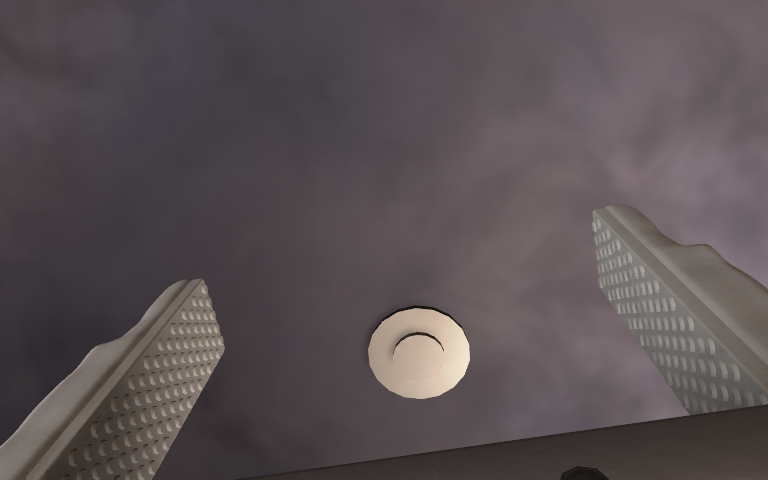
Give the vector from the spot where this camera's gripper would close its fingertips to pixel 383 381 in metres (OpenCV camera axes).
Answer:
(-0.005, 0.050, 0.097)

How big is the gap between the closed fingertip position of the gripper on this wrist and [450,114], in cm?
8.9

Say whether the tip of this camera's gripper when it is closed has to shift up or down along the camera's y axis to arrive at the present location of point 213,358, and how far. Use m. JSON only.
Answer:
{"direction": "down", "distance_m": 0.021}

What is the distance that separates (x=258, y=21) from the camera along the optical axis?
0.239 m

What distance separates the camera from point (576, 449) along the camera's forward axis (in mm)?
69

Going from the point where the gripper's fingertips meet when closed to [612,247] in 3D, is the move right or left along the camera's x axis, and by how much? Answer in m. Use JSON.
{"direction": "right", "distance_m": 0.051}

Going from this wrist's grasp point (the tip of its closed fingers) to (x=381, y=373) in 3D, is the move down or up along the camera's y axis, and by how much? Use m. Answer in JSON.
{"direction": "down", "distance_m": 0.046}

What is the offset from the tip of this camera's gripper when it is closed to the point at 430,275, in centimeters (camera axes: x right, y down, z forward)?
(1.5, 0.3, 8.4)

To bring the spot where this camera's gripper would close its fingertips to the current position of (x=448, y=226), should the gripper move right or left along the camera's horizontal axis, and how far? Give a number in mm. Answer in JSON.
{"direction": "right", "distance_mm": 22}

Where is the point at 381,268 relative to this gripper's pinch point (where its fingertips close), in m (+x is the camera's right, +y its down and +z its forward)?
(-0.006, 0.000, 0.084)

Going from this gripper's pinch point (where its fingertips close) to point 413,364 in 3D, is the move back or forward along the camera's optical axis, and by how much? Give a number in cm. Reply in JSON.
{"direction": "forward", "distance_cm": 9.1}

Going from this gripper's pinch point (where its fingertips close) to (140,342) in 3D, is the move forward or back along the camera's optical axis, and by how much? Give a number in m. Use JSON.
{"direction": "back", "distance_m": 0.035}

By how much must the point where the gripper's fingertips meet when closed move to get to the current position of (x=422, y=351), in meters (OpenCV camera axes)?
(0.012, 0.035, 0.088)

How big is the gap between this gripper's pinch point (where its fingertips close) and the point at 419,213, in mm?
79

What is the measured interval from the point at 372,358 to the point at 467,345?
0.136 feet

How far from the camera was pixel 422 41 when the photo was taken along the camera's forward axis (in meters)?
0.239

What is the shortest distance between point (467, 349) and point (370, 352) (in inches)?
1.64

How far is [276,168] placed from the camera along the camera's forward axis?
0.257m

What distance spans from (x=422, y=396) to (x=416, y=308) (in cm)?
4.3

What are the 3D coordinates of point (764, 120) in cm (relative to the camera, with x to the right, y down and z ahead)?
(14.4, -4.5, 24.3)
